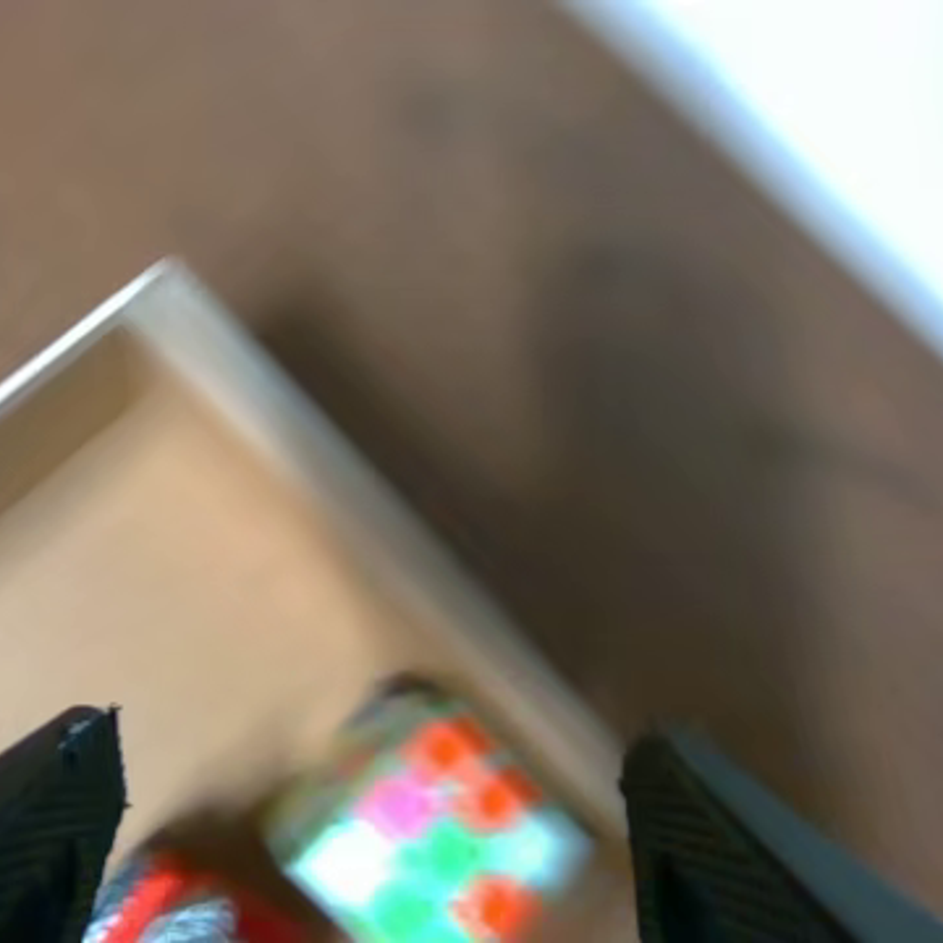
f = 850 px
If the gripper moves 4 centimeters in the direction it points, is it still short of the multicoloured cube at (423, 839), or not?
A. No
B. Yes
B.
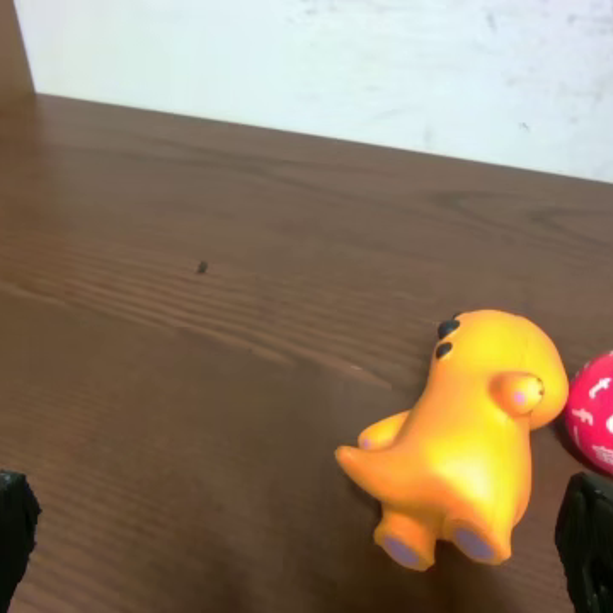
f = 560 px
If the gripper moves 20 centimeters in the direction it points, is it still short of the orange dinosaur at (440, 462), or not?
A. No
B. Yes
A.
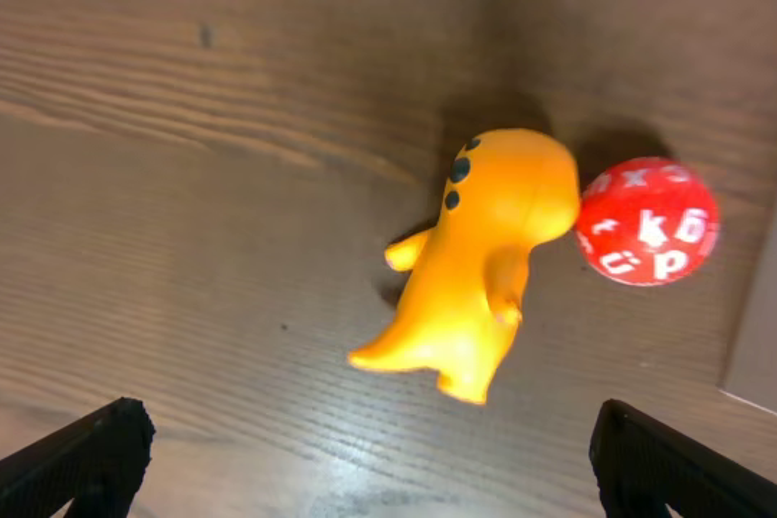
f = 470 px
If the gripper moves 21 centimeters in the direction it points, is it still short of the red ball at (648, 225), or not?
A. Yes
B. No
B.
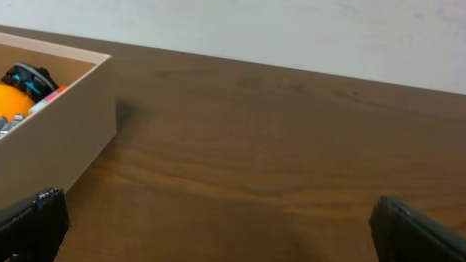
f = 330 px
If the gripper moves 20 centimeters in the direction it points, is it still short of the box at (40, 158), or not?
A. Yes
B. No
B.
